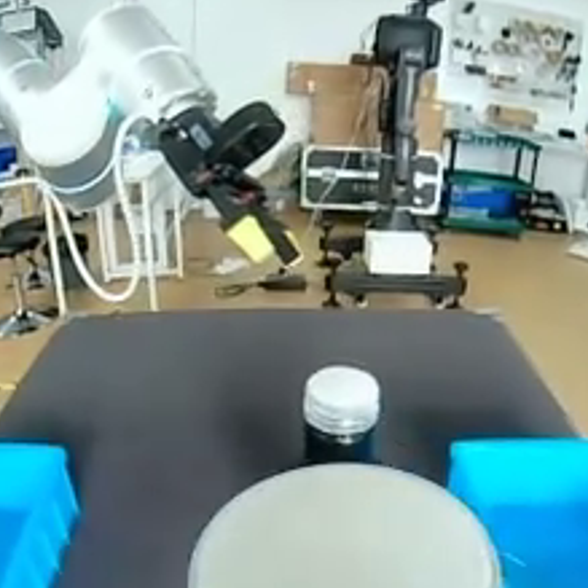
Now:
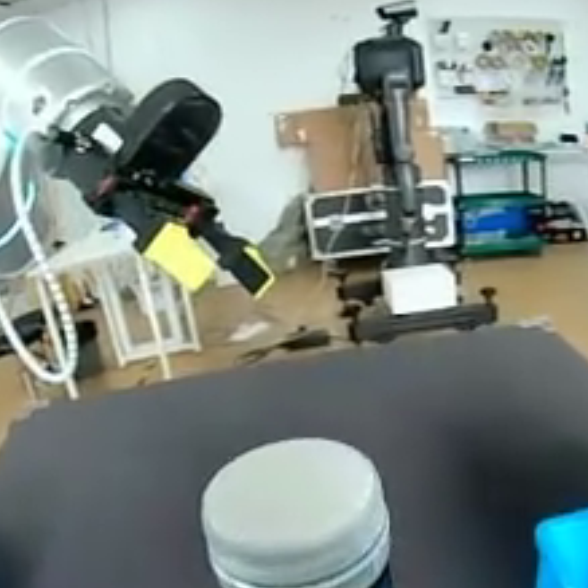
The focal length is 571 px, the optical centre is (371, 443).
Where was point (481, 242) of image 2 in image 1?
[464, 217]
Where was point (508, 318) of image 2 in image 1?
[472, 299]
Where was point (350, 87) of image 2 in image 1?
[366, 52]
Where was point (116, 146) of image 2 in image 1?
[207, 144]
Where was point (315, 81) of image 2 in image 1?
[332, 36]
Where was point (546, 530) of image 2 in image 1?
[459, 448]
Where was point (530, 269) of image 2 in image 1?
[505, 251]
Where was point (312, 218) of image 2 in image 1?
[307, 167]
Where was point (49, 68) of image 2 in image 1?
[155, 61]
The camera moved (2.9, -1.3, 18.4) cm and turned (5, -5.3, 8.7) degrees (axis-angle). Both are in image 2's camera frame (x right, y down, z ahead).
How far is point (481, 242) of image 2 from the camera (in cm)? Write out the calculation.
Same point in image 1: (464, 217)
Lens distortion: too large to triangulate
Depth by eye ≈ 370.5 cm
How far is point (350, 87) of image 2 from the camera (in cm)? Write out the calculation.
Same point in image 1: (366, 52)
Lens distortion: too large to triangulate
Depth by eye ≈ 353.1 cm
